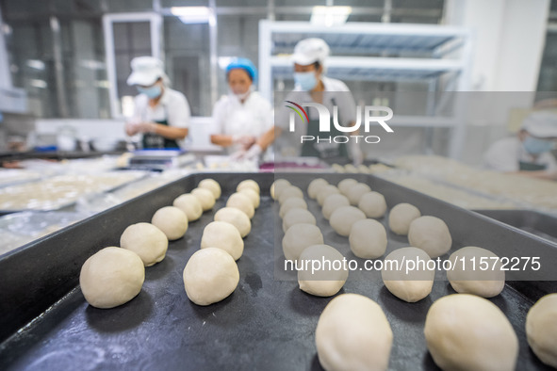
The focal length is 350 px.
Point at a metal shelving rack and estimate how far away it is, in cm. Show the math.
Location: (378, 59)
Opposite edges: (259, 40), (470, 72)
Span in the image = √((470 − 259)² + (72 − 40)²) = 213 px
Real span ≈ 156.4 cm
Depth = focal length × real span ÷ span in the image = 350 × 156.4 ÷ 213 = 257.0 cm
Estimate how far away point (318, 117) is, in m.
0.752
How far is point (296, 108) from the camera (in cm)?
77.3
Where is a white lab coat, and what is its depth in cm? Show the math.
Location: (242, 117)
Opposite edges: (214, 120), (271, 112)
Span in the image = √((271 − 214)² + (120 − 112)²) = 58 px
Real span ≈ 41.2 cm
Depth = focal length × real span ÷ span in the image = 350 × 41.2 ÷ 58 = 248.6 cm
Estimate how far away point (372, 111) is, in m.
0.751
